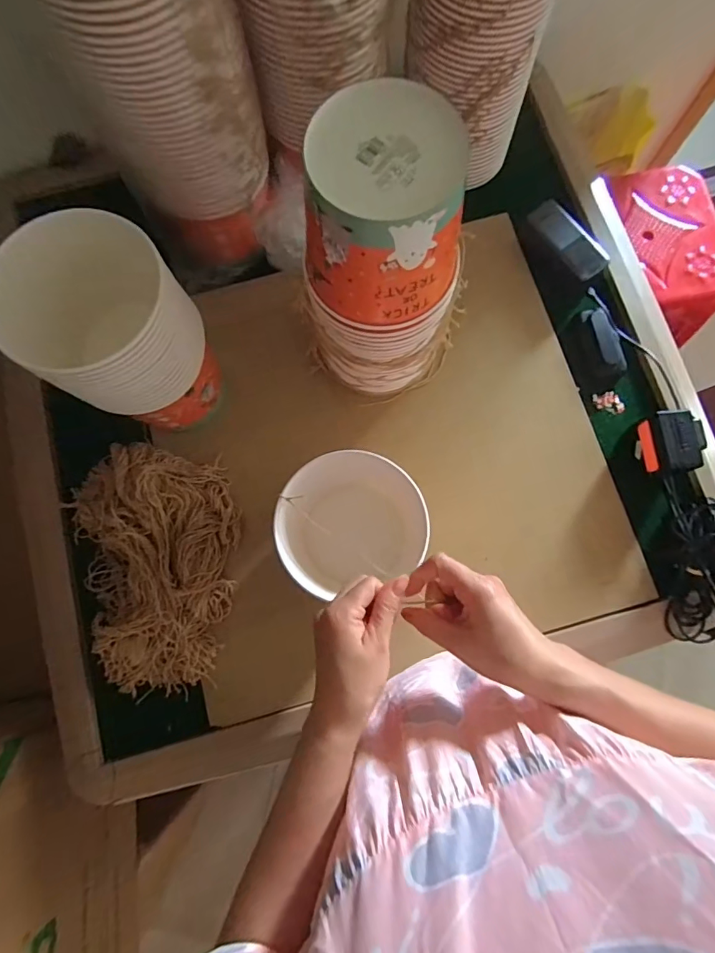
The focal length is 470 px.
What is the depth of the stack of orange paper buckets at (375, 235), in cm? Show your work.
Endpoints: (385, 78), (385, 395)
Actual size ≈ 34.4 cm
Apparent size = 395 - 78 = 317 px
Depth = focal length * actual size / apparent size = 470 * 34.4 / 317 = 51.0 cm
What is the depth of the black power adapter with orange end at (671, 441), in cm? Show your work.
Endpoints: (637, 441), (706, 441)
Actual size ≈ 9.0 cm
Apparent size = 706 - 637 = 69 px
Depth = focal length * actual size / apparent size = 470 * 9.0 / 69 = 61.3 cm
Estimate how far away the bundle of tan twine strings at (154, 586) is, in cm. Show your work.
Endpoints: (133, 443), (178, 692)
Actual size ≈ 32.2 cm
Apparent size = sqrt((178 - 133)^2 + (692 - 443)^2) = 253 px
Depth = focal length * actual size / apparent size = 470 * 32.2 / 253 = 59.8 cm
